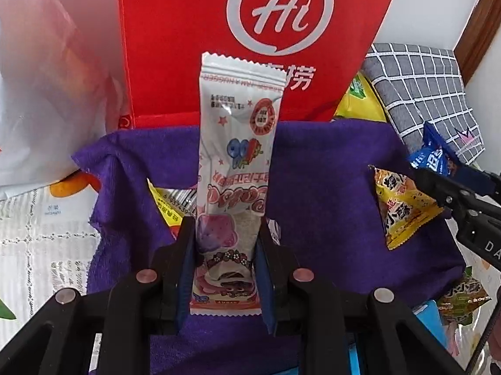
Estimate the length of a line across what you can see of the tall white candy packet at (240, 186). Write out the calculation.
Real size ≈ 2.5 cm
Edge pixels: (198, 182), (267, 190)
Size in pixels = √((267 − 198)² + (190 − 182)²) = 69 px
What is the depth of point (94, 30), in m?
0.238
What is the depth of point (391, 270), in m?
0.210
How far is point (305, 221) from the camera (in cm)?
23.5
